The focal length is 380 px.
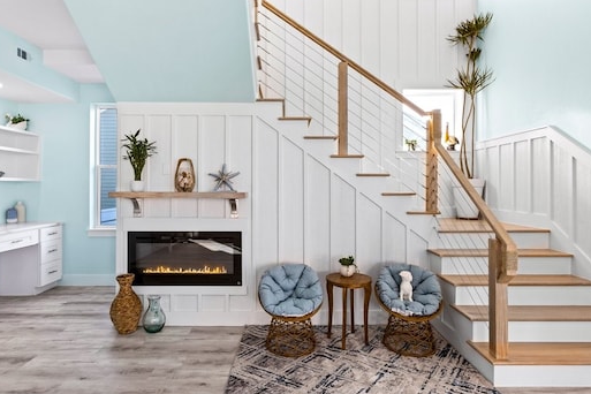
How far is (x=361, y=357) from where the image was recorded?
3.13 metres

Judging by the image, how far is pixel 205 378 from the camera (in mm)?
2743

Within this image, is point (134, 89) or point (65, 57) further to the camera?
point (65, 57)

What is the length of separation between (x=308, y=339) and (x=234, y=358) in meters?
0.69

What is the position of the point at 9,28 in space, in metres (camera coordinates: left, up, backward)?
(2.97, 1.75, -3.82)

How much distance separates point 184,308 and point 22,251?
8.32 ft

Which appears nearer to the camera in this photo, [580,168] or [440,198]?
[580,168]

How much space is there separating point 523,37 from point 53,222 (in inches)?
245

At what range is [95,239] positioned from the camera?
206 inches

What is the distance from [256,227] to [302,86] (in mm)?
2134

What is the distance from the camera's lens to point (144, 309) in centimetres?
382

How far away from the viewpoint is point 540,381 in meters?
2.70

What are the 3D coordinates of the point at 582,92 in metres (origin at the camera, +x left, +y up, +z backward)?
(-2.58, 0.94, -3.48)

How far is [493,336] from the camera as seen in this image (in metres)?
2.78

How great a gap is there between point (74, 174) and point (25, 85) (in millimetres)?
1324

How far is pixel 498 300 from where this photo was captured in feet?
8.92

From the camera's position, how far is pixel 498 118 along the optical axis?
4694 millimetres

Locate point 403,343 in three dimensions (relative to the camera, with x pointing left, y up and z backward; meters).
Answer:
(-0.94, -1.28, -3.36)

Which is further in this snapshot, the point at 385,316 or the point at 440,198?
the point at 440,198

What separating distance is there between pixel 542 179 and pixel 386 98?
2.05 m

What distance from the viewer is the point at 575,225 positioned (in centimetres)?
353
